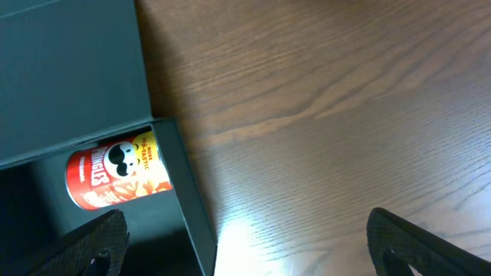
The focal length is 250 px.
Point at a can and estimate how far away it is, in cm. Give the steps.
Pixel: (116, 172)
Opposite edges: (67, 186), (161, 160)
Size in pixels = sqrt((161 - 67)**2 + (186 - 160)**2) = 98 px
Actual size ~ 9.7 cm
Depth = focal length * actual size / size in pixels = 250 * 9.7 / 98 = 24.7 cm
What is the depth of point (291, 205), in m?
0.327
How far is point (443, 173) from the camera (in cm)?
32.6
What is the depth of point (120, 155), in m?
0.247
